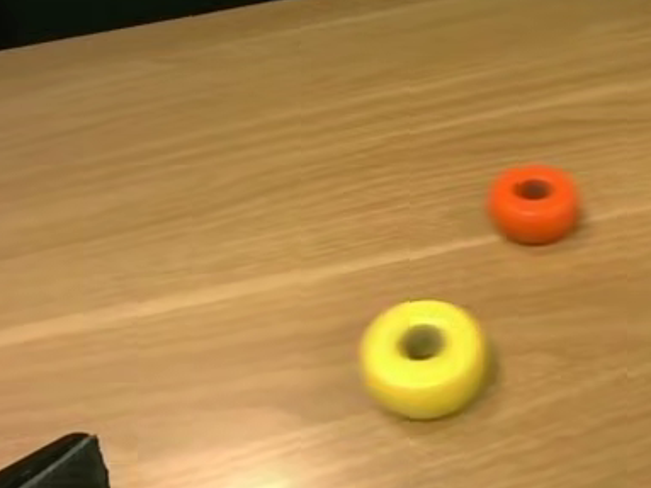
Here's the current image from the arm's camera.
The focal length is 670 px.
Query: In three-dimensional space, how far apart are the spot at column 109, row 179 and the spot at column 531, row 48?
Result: ~28.9 centimeters
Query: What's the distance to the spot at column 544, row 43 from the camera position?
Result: ~45.1 centimeters
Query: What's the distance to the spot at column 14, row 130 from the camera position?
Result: ~48.7 centimeters
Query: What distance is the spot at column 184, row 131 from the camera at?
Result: ~44.4 centimeters
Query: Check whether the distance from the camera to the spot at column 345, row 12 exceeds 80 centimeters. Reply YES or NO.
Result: NO
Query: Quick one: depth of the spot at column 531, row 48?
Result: ~44.8 centimeters
